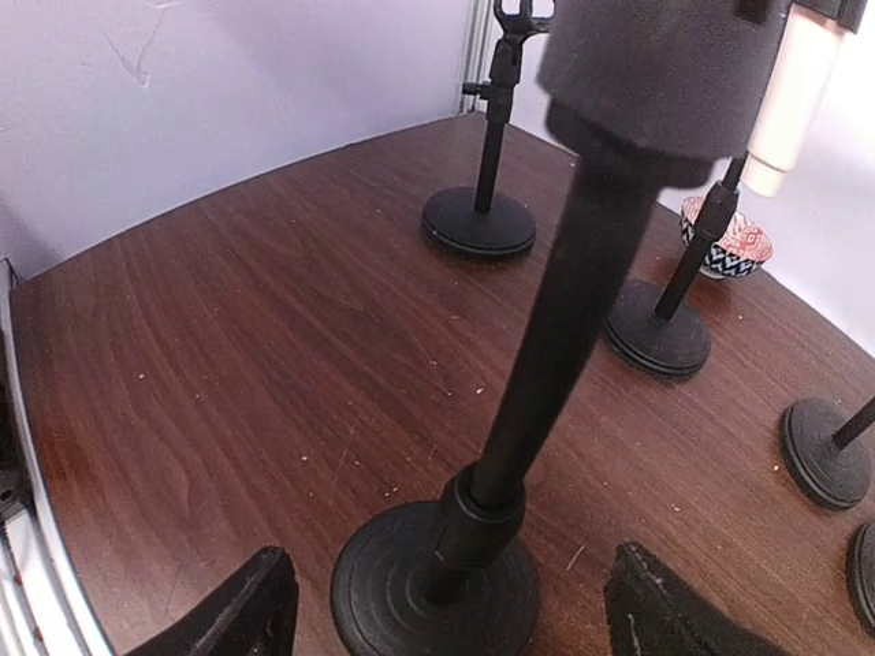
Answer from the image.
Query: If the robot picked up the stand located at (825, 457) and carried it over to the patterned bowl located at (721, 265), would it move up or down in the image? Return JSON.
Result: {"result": "up"}
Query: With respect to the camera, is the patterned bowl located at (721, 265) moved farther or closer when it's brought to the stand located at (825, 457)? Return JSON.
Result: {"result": "closer"}
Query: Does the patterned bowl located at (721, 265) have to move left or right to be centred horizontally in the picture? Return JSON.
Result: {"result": "left"}
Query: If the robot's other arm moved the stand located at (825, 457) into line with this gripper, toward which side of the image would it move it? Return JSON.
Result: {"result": "left"}
